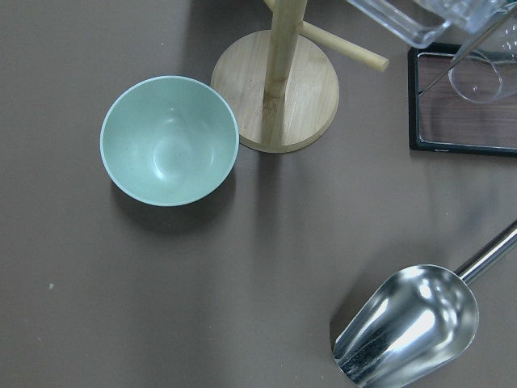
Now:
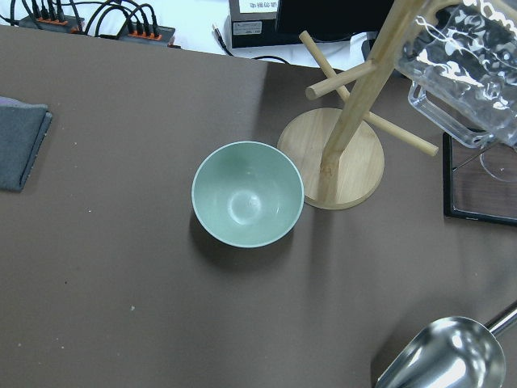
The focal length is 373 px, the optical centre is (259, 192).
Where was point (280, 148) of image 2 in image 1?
[213, 83]
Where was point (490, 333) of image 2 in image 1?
[461, 280]
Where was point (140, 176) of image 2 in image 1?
[46, 131]
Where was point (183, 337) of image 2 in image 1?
[113, 314]
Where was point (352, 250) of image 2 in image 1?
[305, 198]
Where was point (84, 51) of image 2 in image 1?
out of view
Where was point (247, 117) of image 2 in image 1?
[172, 48]
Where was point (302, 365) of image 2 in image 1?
[252, 332]
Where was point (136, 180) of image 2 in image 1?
[41, 136]
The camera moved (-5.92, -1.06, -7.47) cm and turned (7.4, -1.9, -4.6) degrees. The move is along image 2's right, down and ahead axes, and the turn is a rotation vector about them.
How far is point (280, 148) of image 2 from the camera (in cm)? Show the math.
In image 1: (213, 83)
Lens distortion: small
Without the rotation = (213, 83) rotated by (-7.4, 1.9, 4.6) degrees = (233, 131)
Parallax in x = 233 − 280 = -47 px
Pixels from centre = 233 − 259 = -26 px
Depth = (focal length × move right − pixels from centre × move ahead) / parallax = (373 × (-5.92) − (-26) × (-7.47)) / (-47) = (-2208.16 − 194.22) / (-47) = -2402.38 / (-47) = 51.1 cm
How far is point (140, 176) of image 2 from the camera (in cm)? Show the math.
In image 1: (46, 131)
Lens distortion: small
Without the rotation = (46, 131) rotated by (-7.4, 1.9, 4.6) degrees = (69, 165)
Parallax in x = 69 − 140 = -71 px
Pixels from centre = 69 − 259 = -190 px
Depth = (focal length × move right − pixels from centre × move ahead) / parallax = (373 × (-5.92) − (-190) × (-7.47)) / (-71) = (-2208.16 − 1419.3) / (-71) = -3627.46 / (-71) = 51.1 cm
